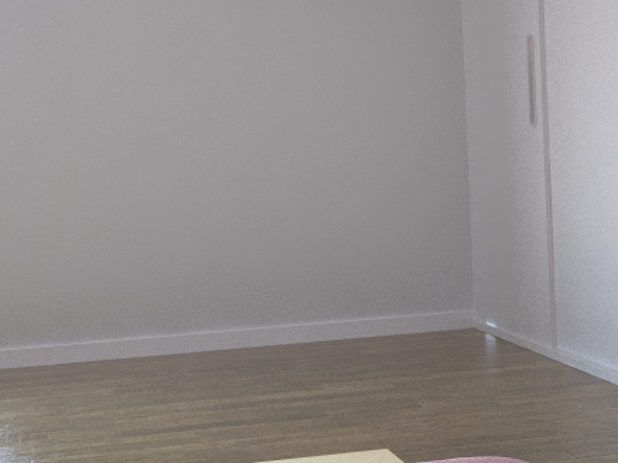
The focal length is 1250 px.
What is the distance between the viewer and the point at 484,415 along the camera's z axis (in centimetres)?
385

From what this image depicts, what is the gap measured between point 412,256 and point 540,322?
0.76 meters

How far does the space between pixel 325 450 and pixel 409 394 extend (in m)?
0.73

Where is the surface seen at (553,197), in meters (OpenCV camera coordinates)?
(0.90, -0.13, 4.64)

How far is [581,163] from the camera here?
14.4 ft

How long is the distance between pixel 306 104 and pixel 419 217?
69cm

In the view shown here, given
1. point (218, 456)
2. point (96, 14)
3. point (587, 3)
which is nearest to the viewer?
point (218, 456)

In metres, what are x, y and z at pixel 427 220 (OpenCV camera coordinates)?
(0.50, -0.05, 5.37)

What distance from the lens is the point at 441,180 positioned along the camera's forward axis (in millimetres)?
5368

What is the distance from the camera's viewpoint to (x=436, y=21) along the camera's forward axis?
209 inches

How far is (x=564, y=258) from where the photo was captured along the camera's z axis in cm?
458

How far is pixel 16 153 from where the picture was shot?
4.93 m

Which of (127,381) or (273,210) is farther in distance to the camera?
(273,210)

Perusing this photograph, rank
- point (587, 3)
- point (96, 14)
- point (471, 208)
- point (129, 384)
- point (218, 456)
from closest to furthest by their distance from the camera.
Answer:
point (218, 456) → point (587, 3) → point (129, 384) → point (96, 14) → point (471, 208)

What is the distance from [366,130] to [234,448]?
2.03m

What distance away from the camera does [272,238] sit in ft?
17.1

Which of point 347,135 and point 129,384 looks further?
point 347,135

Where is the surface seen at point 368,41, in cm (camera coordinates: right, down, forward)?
(25, -80, 525)

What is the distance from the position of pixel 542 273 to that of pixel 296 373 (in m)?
0.99

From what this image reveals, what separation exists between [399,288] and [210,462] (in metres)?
2.05

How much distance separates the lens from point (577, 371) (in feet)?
14.6

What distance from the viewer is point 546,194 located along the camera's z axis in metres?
4.65

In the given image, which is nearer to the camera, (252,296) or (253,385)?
(253,385)
